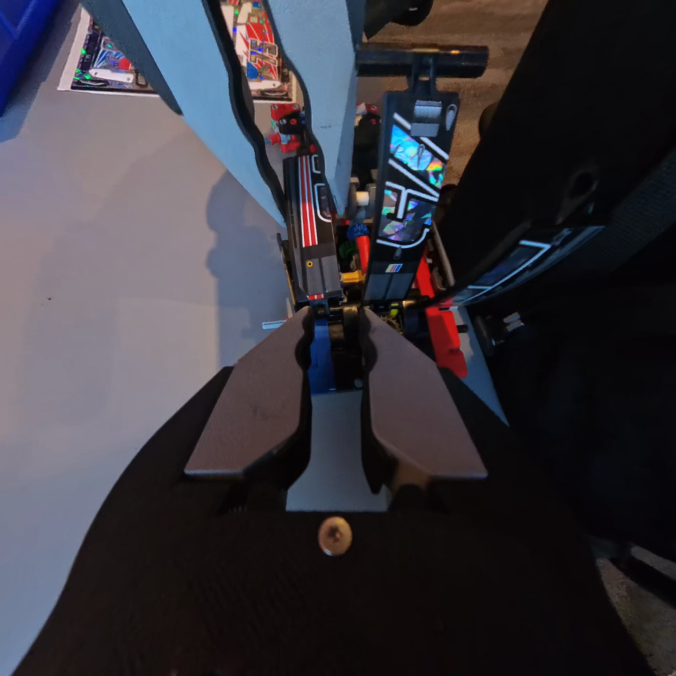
Q1. Find the depth of the surface at (548, 155). In m, please. No need to be exact. Just the number.
A1. 0.15

Q2. How far back from the lens is the surface at (135, 27)? In m, please. No need to be exact. Just the number.
A2. 0.09

Q3. How far away from the viewer does the surface at (300, 384) sit? In m, please. No need to be exact. Just the number.
A3. 0.09

Q4. distance from camera to the surface at (141, 424)? In m, please. No need to be exact. Just the number.
A4. 0.18

Q5. The surface at (579, 95) is how far from the camera? In m, please. No need to be exact. Just the number.
A5. 0.14

Q6. the depth at the surface at (483, 151)? In m, please. No need to be exact. Just the number.
A6. 0.20

Q7. From the camera, how far is the surface at (665, 133)? In m, please. No need to be exact. Just the number.
A7. 0.11

Q8. How far do you reckon the surface at (548, 155) is from the surface at (141, 424)? In m, please. No need to be exact. Just the number.
A8. 0.28

